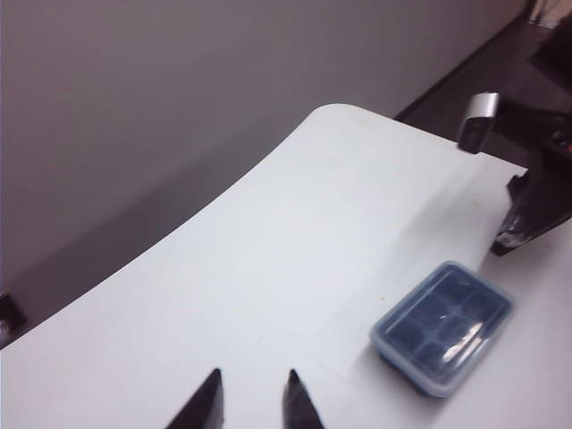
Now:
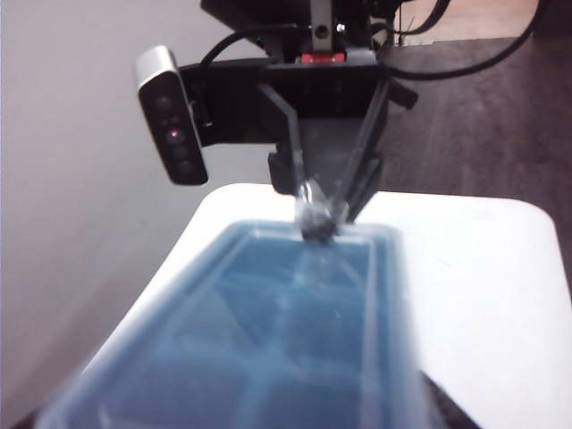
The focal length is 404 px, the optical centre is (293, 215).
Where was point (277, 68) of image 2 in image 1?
moved
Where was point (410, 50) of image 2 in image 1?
[542, 31]
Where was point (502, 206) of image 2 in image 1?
out of view
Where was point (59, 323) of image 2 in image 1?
[138, 183]
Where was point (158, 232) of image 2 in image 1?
[242, 132]
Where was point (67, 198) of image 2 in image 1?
[178, 69]
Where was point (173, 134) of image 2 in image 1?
moved
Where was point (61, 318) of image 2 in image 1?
[141, 179]
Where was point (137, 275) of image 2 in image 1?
[212, 166]
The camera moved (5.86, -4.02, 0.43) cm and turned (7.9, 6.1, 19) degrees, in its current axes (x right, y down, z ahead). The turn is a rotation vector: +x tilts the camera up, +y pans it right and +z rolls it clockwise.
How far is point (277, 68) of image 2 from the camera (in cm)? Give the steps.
Same point in image 1: it moved, so can't triangulate
Depth by eye ≈ 19.4 cm
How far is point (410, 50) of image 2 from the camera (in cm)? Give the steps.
Same point in image 1: (542, 31)
Lens distortion: small
With the camera's turn undone = (542, 31) rotated by (-7.9, -6.1, -19) degrees = (419, 45)
Disparity in x = 419 - 410 = 9 px, too small to triangulate
Depth by eye ≈ 318.6 cm
